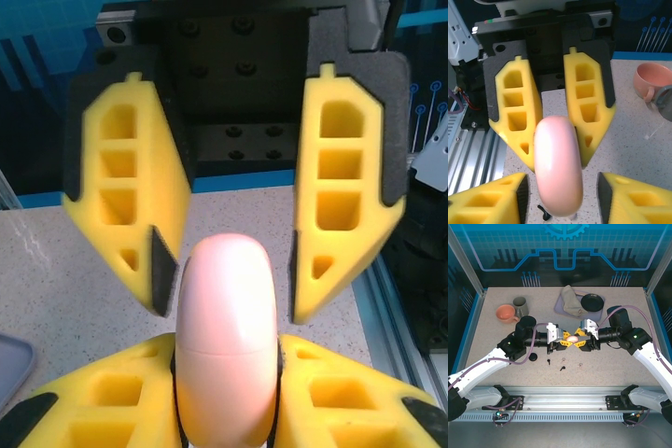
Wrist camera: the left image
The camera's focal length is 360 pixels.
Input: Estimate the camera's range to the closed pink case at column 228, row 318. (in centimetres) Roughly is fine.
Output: 6 cm from the camera.
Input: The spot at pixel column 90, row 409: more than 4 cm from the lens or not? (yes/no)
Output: Yes.
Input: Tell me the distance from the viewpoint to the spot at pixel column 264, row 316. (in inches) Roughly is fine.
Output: Approximately 3 in.
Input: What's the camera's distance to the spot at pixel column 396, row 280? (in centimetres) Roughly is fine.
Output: It's 46 cm away.
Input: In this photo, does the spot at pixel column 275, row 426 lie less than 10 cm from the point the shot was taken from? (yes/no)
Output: Yes.
